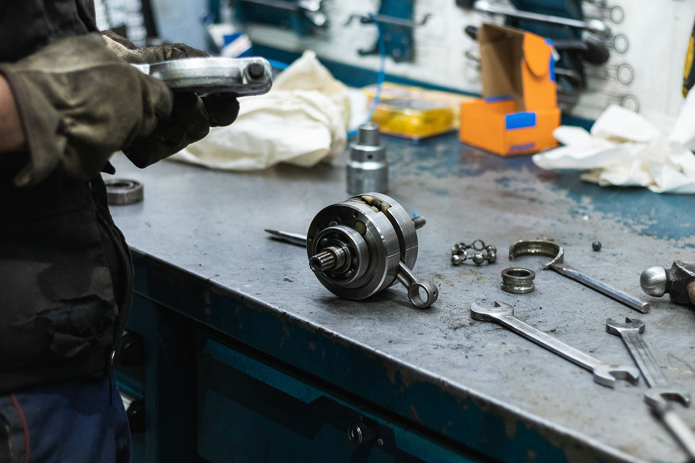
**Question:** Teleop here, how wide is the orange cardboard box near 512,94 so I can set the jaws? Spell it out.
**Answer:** seventeen centimetres

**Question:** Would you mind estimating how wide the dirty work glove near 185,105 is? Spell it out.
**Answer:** thirteen centimetres

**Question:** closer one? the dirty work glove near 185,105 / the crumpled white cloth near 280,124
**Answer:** the dirty work glove

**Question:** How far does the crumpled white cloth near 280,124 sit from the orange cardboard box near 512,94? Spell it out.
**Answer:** forty-nine centimetres

